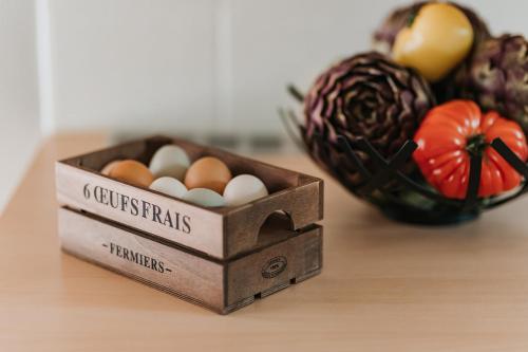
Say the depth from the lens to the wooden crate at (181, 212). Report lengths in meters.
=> 1.237 m
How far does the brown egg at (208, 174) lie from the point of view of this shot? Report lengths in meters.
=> 1.335 m
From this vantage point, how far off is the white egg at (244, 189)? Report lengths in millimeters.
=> 1291 mm
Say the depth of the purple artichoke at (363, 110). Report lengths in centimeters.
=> 140.7 cm
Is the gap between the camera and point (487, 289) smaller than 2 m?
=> Yes
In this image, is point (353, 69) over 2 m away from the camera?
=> No
